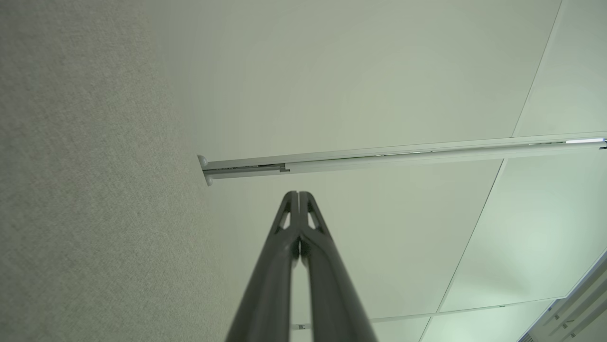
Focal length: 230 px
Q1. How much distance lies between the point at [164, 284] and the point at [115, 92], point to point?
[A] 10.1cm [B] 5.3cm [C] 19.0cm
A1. [C]

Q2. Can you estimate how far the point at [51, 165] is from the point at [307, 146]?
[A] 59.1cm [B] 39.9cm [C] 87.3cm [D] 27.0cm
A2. [A]

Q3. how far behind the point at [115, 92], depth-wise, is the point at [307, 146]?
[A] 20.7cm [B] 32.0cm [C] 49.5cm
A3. [C]

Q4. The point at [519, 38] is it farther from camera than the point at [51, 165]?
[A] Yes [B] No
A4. [A]

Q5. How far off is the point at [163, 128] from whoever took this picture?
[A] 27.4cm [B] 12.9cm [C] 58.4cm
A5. [A]

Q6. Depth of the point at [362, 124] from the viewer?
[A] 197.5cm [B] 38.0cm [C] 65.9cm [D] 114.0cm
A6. [C]

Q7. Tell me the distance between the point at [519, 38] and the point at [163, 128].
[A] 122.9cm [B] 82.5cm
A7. [B]

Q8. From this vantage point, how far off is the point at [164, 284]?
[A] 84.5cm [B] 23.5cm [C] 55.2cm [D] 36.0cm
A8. [B]

